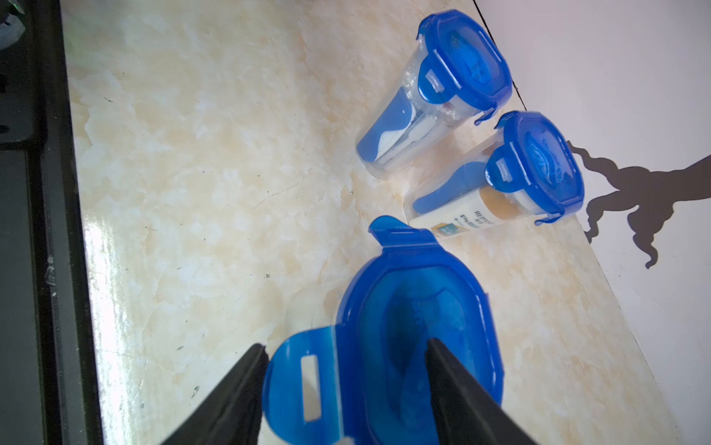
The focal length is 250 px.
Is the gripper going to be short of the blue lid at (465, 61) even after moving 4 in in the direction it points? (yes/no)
yes
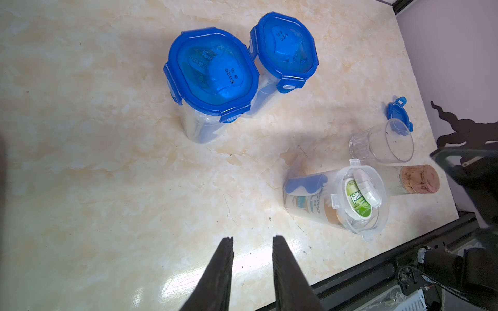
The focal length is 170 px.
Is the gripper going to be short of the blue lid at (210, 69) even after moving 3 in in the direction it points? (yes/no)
yes
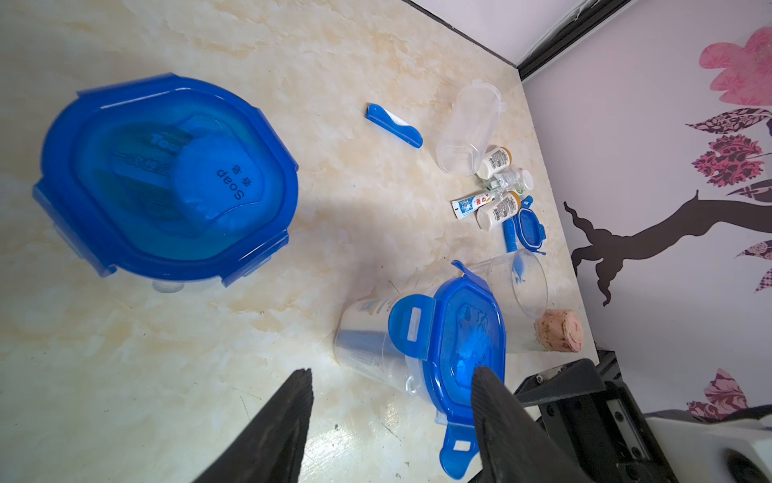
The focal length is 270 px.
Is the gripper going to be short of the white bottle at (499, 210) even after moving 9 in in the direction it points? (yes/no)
yes
